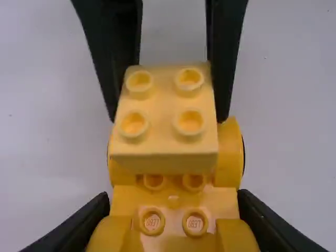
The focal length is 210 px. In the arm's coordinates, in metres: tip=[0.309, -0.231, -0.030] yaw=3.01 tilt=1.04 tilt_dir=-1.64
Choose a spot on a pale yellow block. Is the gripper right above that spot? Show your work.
Pale yellow block: at (165, 118)
Spot straight below the gripper: (173, 202)
Error right in the image ≈ 0.003 m
Error up in the image ≈ 0.016 m
Image right, in the arm's axes = (cos(yaw), sin(yaw)) = (cos(3.01), sin(3.01)) = (-0.991, 0.131)
Image up, in the arm's axes = (-sin(yaw), cos(yaw)) = (-0.131, -0.991)
Move = error right * image right + error up * image up = 0.003 * (-0.991, 0.131) + 0.016 * (-0.131, -0.991) = (-0.005, -0.015) m
Target = tip + move = (0.309, -0.231) + (-0.005, -0.015) = (0.304, -0.246) m
Length of the move = sqrt((-0.005)^2 + (-0.015)^2) = 0.016 m
Lined up (within 0.02 m)? 0.016 < 0.02, so yes
